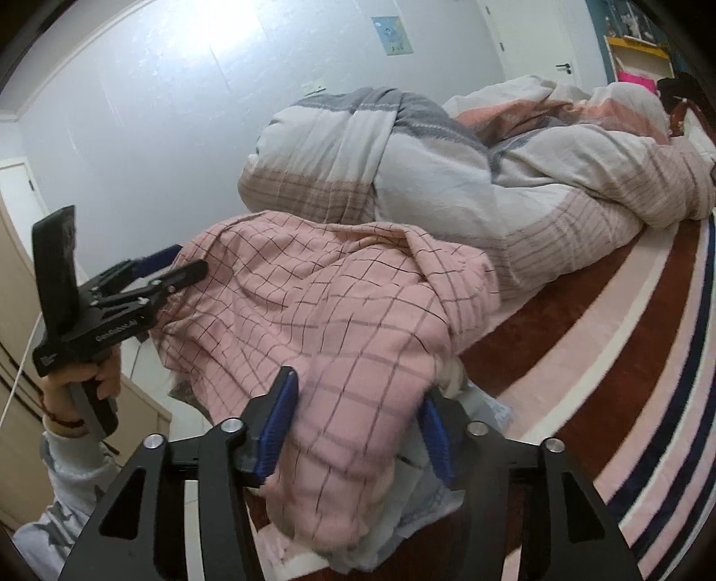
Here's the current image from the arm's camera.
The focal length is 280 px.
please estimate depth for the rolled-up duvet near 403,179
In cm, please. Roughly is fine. The distance from the camera to the rolled-up duvet near 403,179 is 30 centimetres.
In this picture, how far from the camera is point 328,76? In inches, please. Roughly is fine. The camera sees point 328,76 at a depth of 59 inches.
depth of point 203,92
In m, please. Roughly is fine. From the lens, point 203,92 is about 1.26 metres away.
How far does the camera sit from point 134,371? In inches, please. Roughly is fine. Looking through the camera, point 134,371 is about 57 inches away.
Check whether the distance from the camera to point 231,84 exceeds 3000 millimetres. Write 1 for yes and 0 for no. 0
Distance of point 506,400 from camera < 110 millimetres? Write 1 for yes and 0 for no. 0
